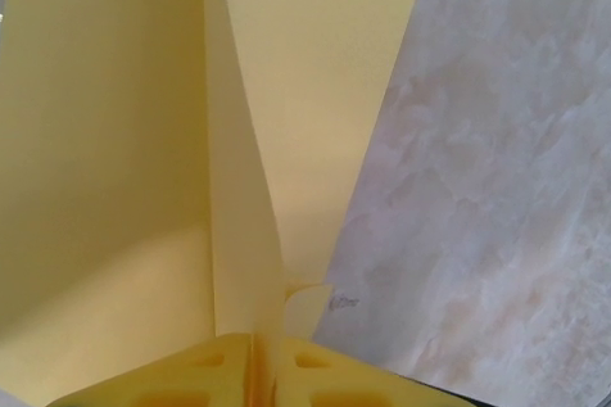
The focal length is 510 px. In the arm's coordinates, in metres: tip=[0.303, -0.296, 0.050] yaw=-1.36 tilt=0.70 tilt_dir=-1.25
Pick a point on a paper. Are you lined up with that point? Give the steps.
Paper: at (195, 67)
Where the gripper would land if lowered vertically: (166, 276)
Gap right in the image ≈ 0.010 m
Gap up in the image ≈ 0.048 m
Image right, in the arm's axes = (cos(yaw), sin(yaw)) = (cos(-1.36), sin(-1.36)) = (0.209, -0.978)
Image up, in the arm's axes = (-sin(yaw), cos(yaw)) = (0.978, 0.209)
Move = gap right × image right + gap up × image up = 0.010 × (0.209, -0.978) + 0.048 × (0.978, 0.209) = (0.049, 0.000) m
New position = tip + move = (0.303, -0.296) + (0.049, 0.000) = (0.352, -0.296) m
Length of the move = √(0.049² + 0.000²) = 0.049 m
Lined up (within 0.02 m)? 0.049 ≥ 0.02, so no
